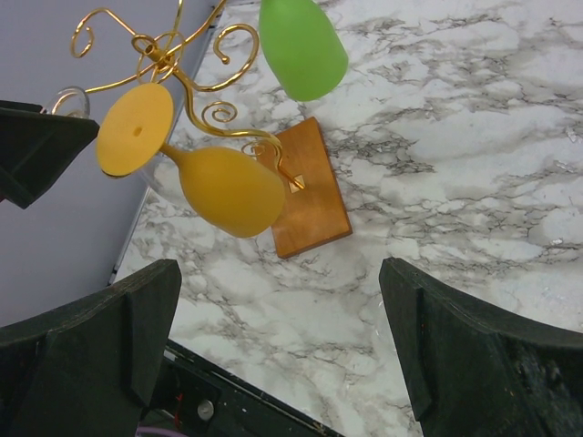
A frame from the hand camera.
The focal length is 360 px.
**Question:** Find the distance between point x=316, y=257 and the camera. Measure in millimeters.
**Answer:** Point x=316, y=257 sits about 547 millimeters away.

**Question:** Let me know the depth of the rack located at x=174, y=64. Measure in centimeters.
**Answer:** 31.7 centimeters, roughly.

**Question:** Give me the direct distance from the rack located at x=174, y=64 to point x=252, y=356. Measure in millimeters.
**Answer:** About 421 millimeters apart.

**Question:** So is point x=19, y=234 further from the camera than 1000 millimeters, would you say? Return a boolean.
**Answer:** false

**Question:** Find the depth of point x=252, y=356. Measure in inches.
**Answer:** 21.6 inches from the camera.

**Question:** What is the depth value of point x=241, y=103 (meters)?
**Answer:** Point x=241, y=103 sits about 0.710 meters away.

